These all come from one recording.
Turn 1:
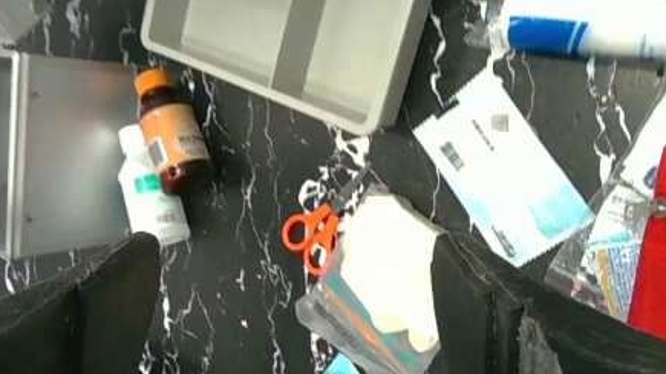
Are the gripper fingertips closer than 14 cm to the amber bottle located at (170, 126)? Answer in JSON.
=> {"value": false}
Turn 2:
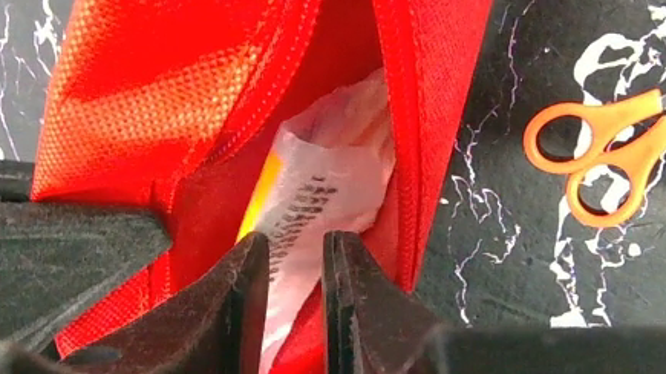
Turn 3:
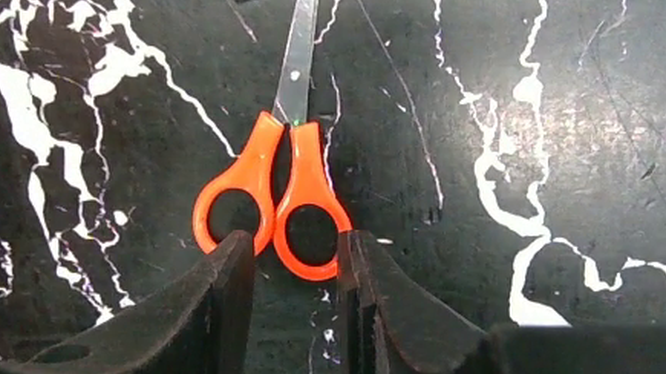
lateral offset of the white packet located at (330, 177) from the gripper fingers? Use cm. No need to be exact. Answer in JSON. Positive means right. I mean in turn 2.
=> {"right_cm": 1}
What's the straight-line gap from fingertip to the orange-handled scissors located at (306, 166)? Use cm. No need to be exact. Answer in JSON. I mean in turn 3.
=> {"value_cm": 3}
